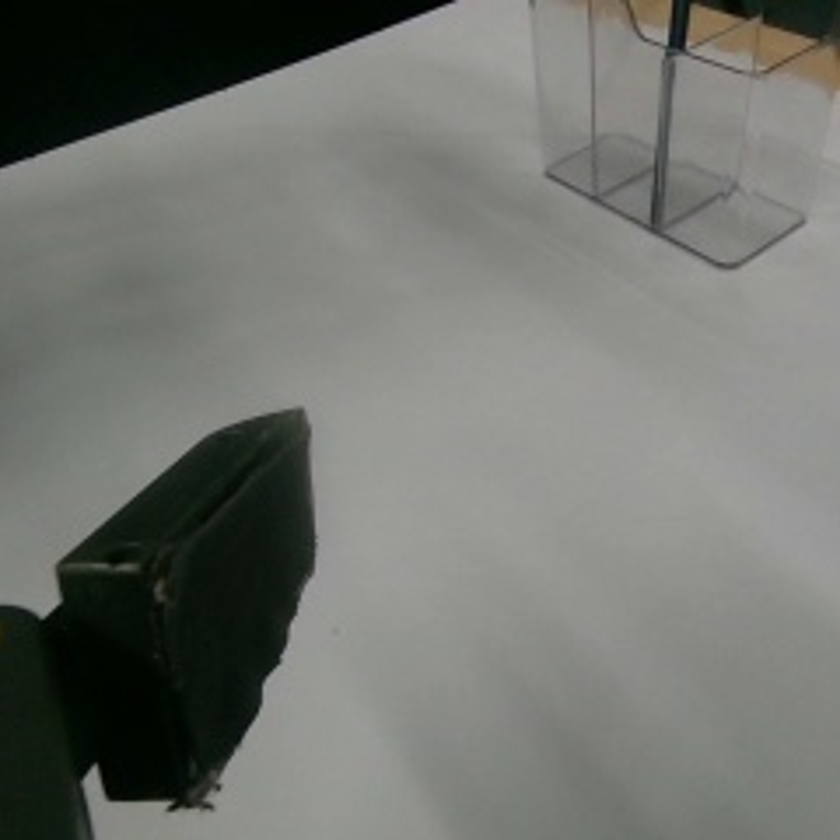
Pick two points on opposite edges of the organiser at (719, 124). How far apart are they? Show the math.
Actual size ≈ 13.3 cm
Edge pixels: (540, 134), (824, 134)
Size in pixels = 824 − 540 = 284 px
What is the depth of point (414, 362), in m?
0.307
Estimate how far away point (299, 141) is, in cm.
44.3
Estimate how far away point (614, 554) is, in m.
0.239
